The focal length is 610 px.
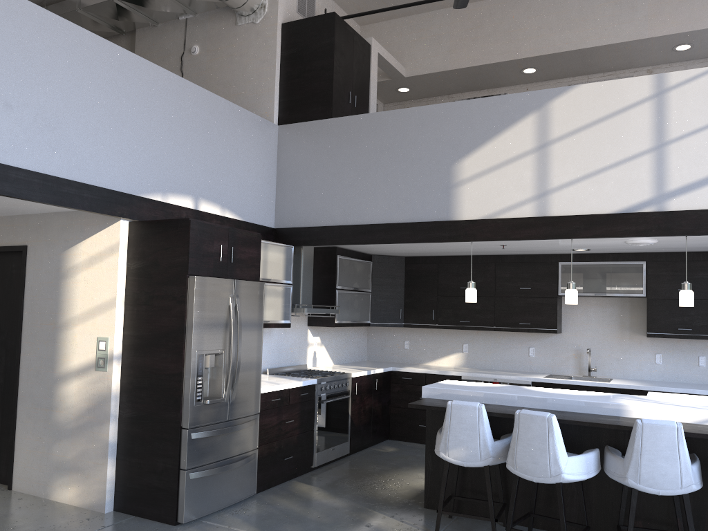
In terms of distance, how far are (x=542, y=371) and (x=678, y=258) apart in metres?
1.97

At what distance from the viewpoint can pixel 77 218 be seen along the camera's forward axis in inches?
193

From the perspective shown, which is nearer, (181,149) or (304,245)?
(181,149)

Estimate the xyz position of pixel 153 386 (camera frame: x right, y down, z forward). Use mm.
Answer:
(-1468, 821, 4497)

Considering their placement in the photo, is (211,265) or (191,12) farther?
(191,12)

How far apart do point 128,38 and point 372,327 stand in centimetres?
488

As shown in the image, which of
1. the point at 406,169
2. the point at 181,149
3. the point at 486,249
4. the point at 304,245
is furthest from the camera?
the point at 486,249

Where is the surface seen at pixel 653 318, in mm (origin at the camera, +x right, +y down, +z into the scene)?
(3187, 463, 6534)

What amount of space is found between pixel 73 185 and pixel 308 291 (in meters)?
2.80

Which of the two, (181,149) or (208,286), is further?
(181,149)

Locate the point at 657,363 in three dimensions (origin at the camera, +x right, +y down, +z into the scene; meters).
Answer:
(3.35, 0.98, 6.77)

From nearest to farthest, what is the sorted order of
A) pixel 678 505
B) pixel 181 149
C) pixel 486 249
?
pixel 678 505 < pixel 181 149 < pixel 486 249

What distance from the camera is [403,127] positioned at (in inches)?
230

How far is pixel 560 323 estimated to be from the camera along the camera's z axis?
7.18 metres

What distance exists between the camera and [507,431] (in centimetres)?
463

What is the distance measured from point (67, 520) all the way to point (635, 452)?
386cm

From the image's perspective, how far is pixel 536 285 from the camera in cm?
712

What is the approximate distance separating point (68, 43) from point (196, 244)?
1.62 m

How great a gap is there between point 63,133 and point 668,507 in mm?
4817

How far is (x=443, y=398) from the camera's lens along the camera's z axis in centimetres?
487

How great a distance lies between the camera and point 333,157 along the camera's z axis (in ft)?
20.2

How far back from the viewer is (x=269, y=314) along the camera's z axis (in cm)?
577

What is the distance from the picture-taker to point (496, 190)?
212 inches
